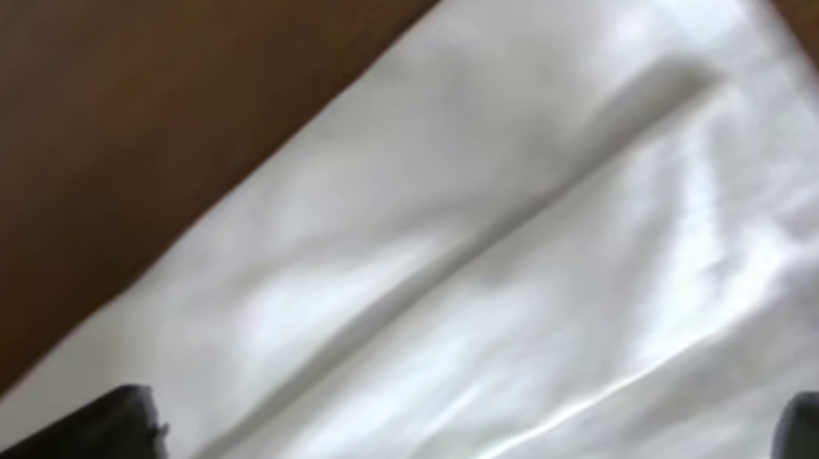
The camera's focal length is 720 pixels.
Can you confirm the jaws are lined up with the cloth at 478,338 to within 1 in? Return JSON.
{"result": false}

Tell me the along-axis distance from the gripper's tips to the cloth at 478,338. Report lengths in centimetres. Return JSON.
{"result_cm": 8.6}

